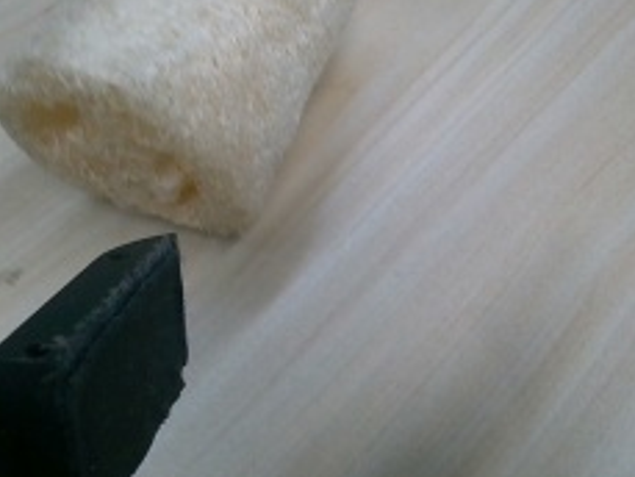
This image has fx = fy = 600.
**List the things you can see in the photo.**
Loofah, black gripper finger, pale wood-grain surface

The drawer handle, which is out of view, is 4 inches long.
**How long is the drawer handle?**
The drawer handle is 4 inches long.

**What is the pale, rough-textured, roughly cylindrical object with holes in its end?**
A natural loofah sponge

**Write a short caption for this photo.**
Loofah near a dark gripper finger

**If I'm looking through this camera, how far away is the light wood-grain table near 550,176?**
0.169 m

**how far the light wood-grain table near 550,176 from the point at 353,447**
0.093 m

